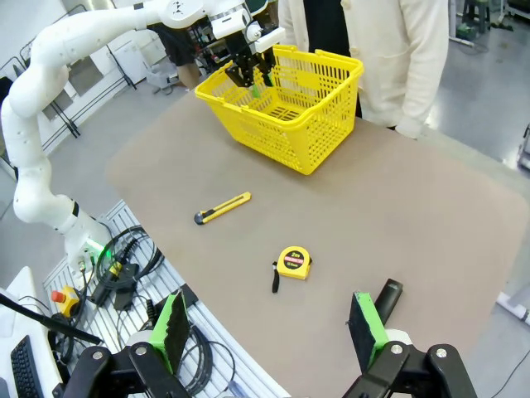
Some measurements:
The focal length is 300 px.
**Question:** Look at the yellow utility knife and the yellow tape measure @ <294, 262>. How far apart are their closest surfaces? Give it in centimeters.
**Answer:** 17.5

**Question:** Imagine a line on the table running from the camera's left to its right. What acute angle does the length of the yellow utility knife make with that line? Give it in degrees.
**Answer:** 19

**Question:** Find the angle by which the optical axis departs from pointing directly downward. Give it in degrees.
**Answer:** 41

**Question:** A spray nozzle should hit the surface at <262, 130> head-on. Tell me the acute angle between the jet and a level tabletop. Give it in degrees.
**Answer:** 8

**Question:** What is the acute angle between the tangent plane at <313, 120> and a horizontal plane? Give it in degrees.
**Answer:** 76

